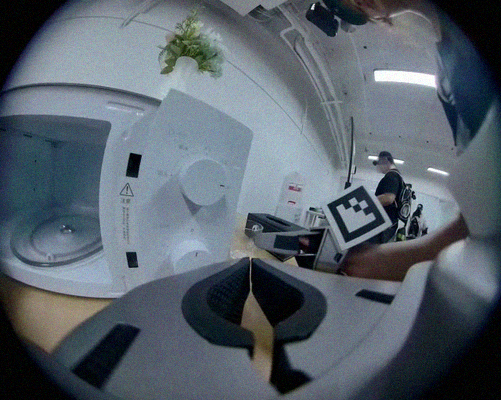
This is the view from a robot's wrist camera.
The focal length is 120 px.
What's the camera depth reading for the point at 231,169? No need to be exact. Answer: 12 centimeters.
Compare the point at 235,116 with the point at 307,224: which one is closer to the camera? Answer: The point at 235,116.
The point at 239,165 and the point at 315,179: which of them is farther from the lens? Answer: The point at 315,179.
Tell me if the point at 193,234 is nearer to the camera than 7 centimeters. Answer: No.
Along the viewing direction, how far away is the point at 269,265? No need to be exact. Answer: 9 centimeters.
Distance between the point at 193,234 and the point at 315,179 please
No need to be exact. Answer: 312 centimeters.
